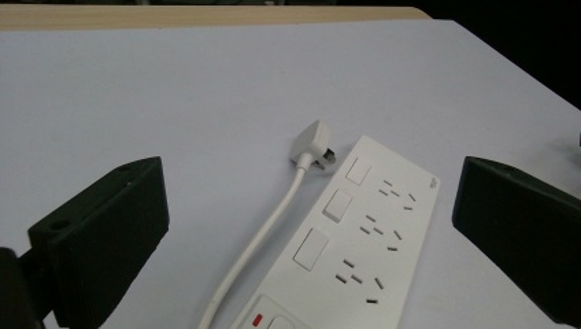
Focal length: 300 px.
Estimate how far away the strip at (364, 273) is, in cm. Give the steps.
Physical size ≈ 8.4 cm
Opposite edges: (299, 228), (404, 300)
Size in the image = √((404 − 299)² + (300 − 228)²) = 127 px
Distance from the camera = focal length × physical size ÷ size in the image = 300 × 8.4 ÷ 127 = 19.8 cm
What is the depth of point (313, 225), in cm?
21.4
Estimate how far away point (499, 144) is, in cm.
38.1
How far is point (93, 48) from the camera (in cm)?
31.7
